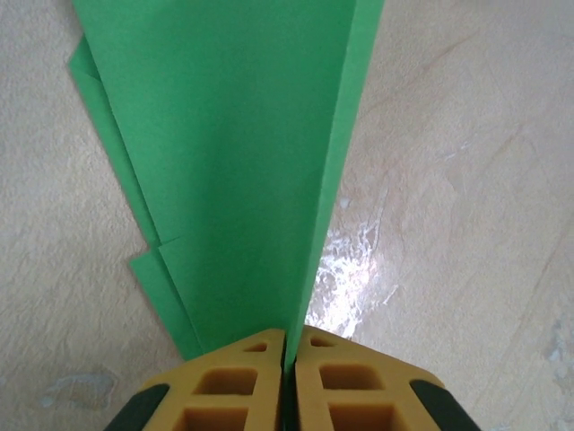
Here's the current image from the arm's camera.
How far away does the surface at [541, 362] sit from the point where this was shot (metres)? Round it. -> about 0.13m
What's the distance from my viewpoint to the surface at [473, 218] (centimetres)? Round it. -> about 13cm
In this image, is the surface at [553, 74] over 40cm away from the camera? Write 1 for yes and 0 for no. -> 0
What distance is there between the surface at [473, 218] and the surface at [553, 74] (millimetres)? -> about 88mm
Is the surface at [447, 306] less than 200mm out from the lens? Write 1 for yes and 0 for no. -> 1
